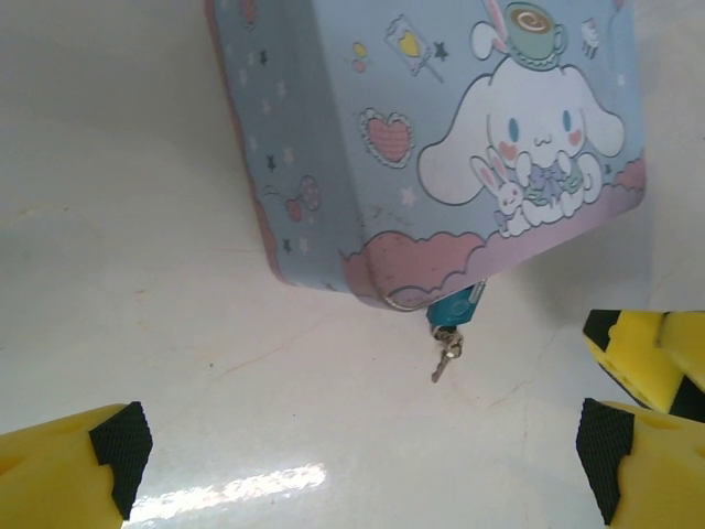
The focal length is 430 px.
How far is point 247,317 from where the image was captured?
173mm

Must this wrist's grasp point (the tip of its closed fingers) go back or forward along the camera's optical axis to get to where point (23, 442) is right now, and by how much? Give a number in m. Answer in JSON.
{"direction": "back", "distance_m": 0.020}

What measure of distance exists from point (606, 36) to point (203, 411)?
224 mm

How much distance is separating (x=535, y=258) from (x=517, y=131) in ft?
0.51

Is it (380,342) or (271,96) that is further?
(380,342)

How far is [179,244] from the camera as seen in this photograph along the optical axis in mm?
158

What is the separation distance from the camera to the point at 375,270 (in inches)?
4.54

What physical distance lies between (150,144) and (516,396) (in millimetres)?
248

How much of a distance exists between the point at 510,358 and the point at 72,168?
247 millimetres

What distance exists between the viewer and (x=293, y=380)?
186mm

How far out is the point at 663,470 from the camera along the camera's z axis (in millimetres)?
69

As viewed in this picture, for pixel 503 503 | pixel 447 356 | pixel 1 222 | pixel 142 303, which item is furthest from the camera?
pixel 503 503

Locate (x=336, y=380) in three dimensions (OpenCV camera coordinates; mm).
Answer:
(-8, 53, 198)

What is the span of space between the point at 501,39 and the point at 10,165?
160 millimetres

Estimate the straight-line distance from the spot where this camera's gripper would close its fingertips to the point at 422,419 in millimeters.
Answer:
147

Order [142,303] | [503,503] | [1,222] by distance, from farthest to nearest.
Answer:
[503,503]
[142,303]
[1,222]

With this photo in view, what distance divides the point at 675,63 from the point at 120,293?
1.617ft

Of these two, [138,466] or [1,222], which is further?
[1,222]

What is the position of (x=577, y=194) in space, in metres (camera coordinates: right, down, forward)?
(0.088, -0.027, 0.169)

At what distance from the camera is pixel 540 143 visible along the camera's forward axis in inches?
6.07

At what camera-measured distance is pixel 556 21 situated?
0.16 m

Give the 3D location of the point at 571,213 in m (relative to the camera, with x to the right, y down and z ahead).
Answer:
(0.084, -0.020, 0.167)

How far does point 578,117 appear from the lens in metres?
0.17

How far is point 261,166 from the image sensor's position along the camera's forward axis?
0.16 meters

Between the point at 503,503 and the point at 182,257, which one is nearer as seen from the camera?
the point at 182,257

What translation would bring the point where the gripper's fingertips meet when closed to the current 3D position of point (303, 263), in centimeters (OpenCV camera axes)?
(-1.9, -3.5, 5.5)

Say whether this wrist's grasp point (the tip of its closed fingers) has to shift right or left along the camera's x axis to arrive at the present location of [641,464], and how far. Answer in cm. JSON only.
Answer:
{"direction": "right", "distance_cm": 4.8}
